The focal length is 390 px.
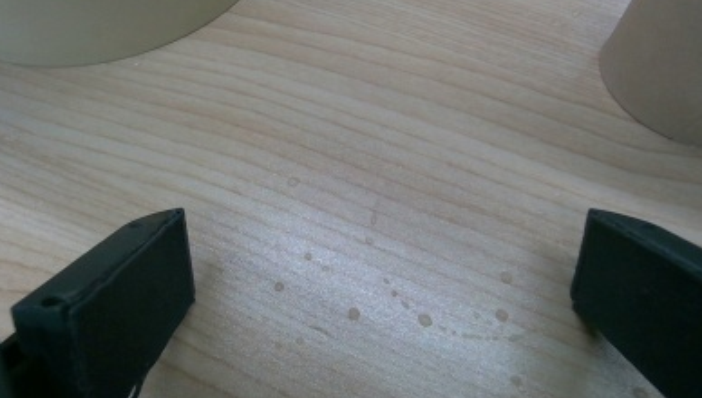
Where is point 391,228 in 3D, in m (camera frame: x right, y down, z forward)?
(0.011, 0.008, 0.106)

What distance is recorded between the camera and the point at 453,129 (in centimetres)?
12.0

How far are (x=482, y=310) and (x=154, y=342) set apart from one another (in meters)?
0.073

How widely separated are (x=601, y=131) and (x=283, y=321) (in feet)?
0.356

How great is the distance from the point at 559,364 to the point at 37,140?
15.8 centimetres

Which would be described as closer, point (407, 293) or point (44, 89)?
point (407, 293)

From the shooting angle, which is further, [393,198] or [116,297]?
[393,198]

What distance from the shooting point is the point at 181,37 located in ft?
0.448

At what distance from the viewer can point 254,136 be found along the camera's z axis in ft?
0.390

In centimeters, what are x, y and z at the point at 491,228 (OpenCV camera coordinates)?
(3.8, 0.8, 10.6)

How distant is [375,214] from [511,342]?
0.150ft

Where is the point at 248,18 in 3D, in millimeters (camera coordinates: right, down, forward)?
(-37, -65, 141)

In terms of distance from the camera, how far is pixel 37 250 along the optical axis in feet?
0.339

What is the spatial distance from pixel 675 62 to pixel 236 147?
12.2 centimetres

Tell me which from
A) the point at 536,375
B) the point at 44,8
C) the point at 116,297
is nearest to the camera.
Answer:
the point at 116,297

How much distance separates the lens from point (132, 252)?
0.065 metres

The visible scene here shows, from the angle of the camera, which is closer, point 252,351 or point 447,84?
point 252,351

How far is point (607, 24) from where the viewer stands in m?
0.140

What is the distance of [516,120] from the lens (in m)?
0.121

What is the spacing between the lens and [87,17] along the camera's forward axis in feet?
0.386

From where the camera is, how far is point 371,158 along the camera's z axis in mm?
116

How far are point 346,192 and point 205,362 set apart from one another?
5.5cm

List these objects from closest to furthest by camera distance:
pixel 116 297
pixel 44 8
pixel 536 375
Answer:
pixel 116 297 → pixel 536 375 → pixel 44 8
